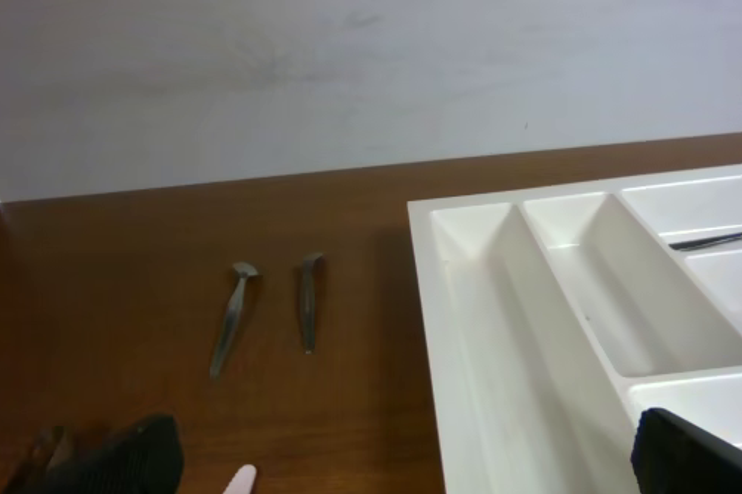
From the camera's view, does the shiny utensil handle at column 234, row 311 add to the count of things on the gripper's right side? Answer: no
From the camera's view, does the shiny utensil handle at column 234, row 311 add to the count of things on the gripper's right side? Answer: no
